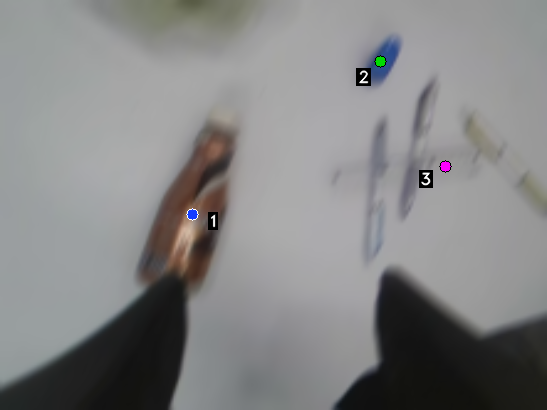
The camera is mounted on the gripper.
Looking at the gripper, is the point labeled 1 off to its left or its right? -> left
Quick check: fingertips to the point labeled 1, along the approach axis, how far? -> 21.3 cm
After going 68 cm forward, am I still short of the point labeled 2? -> no
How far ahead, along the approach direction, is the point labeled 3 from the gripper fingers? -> 31.1 cm
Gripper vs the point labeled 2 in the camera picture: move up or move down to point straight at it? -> up
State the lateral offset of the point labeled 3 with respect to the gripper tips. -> 17.0 cm to the right
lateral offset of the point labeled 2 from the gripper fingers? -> 9.8 cm to the right
